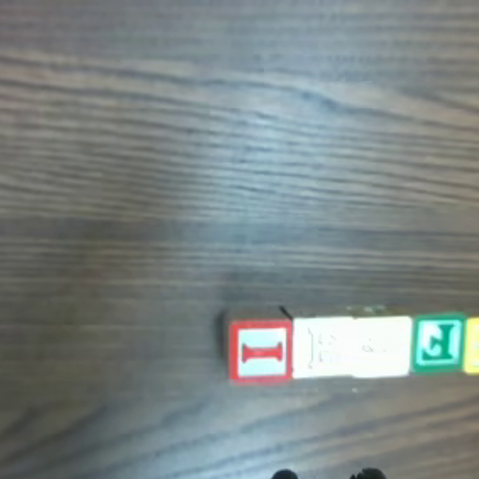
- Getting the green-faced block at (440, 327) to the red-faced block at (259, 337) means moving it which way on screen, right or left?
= left
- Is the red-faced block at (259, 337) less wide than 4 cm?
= yes
